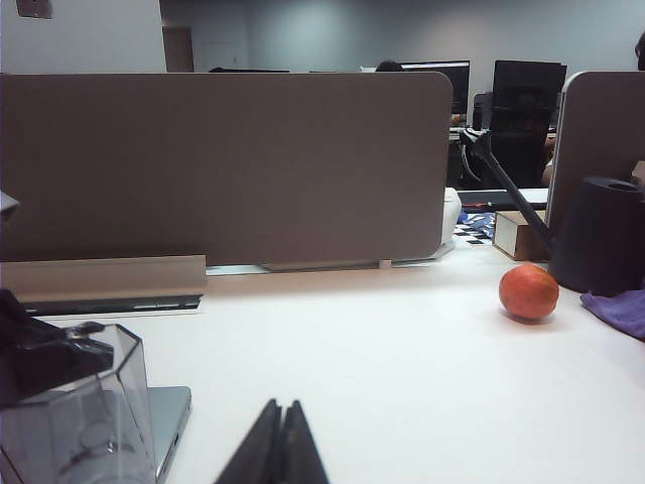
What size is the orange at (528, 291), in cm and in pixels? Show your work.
True size ≈ 7.8 cm
Edges: (507, 313), (548, 272)
Size in the image = √((548 − 507)² + (313 − 272)²) = 58 px
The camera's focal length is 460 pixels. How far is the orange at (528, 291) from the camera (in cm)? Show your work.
Distance = focal length × true size / size in the image = 460 × 7.8 / 58 = 61.9 cm
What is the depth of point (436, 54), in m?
4.793
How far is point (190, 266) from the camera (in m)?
0.766
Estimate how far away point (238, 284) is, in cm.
77.9
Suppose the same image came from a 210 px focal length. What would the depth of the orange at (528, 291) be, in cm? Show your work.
Distance = focal length × true size / size in the image = 210 × 7.8 / 58 = 28.2 cm
